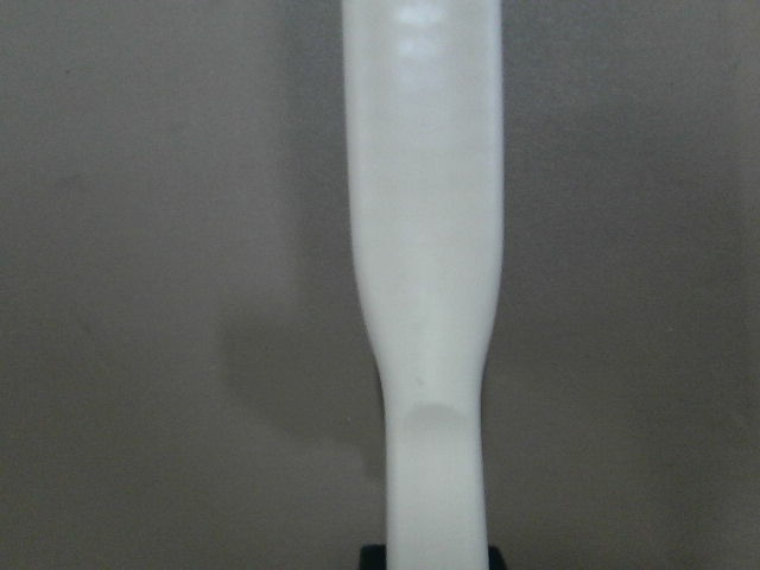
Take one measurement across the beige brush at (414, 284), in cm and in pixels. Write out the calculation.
Real span ≈ 3.8 cm
Endpoints: (357, 286), (499, 283)
Span in pixels = √((499 - 357)² + (286 - 283)²) = 142 px
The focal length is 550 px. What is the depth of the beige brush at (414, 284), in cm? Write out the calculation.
Distance = focal length × real span / span in pixels = 550 × 3.8 / 142 = 14.7 cm
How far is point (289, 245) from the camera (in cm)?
20.4
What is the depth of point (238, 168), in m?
0.204
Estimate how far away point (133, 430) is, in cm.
21.6
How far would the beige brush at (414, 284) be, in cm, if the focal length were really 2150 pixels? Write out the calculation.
Distance = focal length × real span / span in pixels = 2150 × 3.8 / 142 = 57.5 cm
